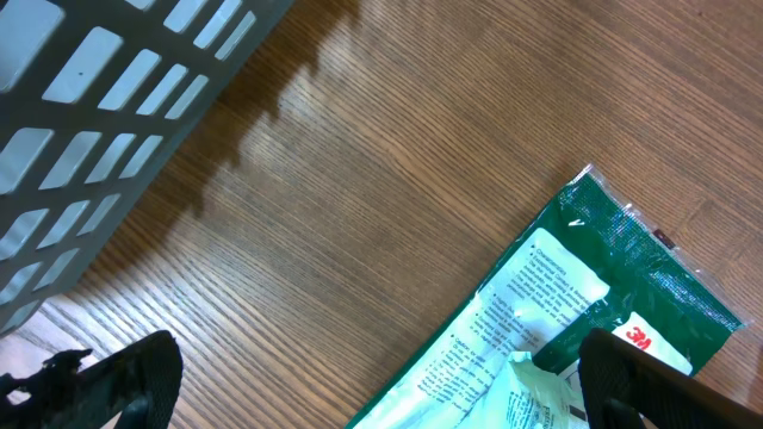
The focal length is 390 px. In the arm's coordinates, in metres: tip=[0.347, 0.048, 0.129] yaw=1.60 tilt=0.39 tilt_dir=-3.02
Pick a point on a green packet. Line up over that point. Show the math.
Green packet: pixel (591, 272)
Going straight down, the gripper lands at: (391, 255)
Offset right in the image ≈ 0.116 m
Offset up in the image ≈ -0.006 m
Image right, in the arm's axes = (cos(yaw), sin(yaw)) = (cos(1.60), sin(1.60)) = (-0.029, 1.000)
Image up, in the arm's axes = (-sin(yaw), cos(yaw)) = (-1.000, -0.029)
Move = offset right * image right + offset up * image up = 0.116 * (-0.029, 1.000) + (-0.006) * (-1.000, -0.029) = (0.003, 0.116) m
New position = tip + move = (0.347, 0.048) + (0.003, 0.116) = (0.350, 0.164) m
Length of the move = sqrt(0.003^2 + 0.116^2) = 0.116 m
Lined up before the move (within 0.02 m)? 0.116 >= 0.02, so no
